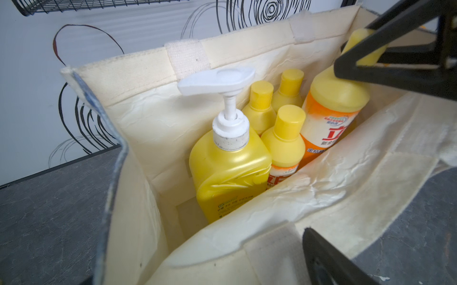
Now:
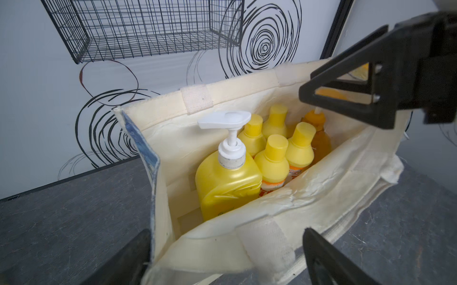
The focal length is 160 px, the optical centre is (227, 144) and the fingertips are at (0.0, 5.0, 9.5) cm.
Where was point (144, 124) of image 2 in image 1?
[115, 95]
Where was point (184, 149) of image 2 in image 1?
[176, 129]
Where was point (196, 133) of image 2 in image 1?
[188, 106]
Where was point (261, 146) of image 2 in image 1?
[270, 121]
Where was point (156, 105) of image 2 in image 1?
[132, 67]
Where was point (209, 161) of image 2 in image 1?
[203, 142]
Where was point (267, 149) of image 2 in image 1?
[277, 125]
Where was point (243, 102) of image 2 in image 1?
[249, 65]
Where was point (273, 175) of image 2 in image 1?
[285, 158]
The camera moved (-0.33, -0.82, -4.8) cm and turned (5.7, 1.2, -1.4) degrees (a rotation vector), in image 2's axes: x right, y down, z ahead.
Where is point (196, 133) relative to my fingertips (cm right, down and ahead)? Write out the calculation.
Same point in image 1: (188, 106)
Lens distortion: small, but non-square pixels can throw off triangulation
Depth by eye ≈ 22.5 cm
Right of the camera = (x - centre x) × depth / focal length = (196 - 227) × 22.5 / 160 = -4.4 cm
Down from the camera = (y - centre y) × depth / focal length = (133 - 144) × 22.5 / 160 = -1.5 cm
From the fingertips = (right, down, depth) - fingertips = (-4.4, -1.5, 22.5) - (0.0, 5.0, 9.5) = (-4.4, -6.5, 13.0) cm
Between the fingers? no
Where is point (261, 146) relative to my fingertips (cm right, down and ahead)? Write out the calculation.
Same point in image 1: (270, 121)
Lens distortion: small
Corrected for the turn = (270, 121) rotated by (-5.7, -1.2, 1.4) degrees = (266, 138)
Parallax in y = 138 - 146 = -8 px, too small to triangulate
Depth by eye ≈ 26.1 cm
Right of the camera = (x - centre x) × depth / focal length = (261 - 227) × 26.1 / 160 = 5.5 cm
Down from the camera = (y - centre y) × depth / focal length = (146 - 144) × 26.1 / 160 = 0.3 cm
From the fingertips = (right, down, depth) - fingertips = (5.5, 0.3, 26.1) - (0.0, 5.0, 9.5) = (5.5, -4.7, 16.6) cm
Between the fingers? no
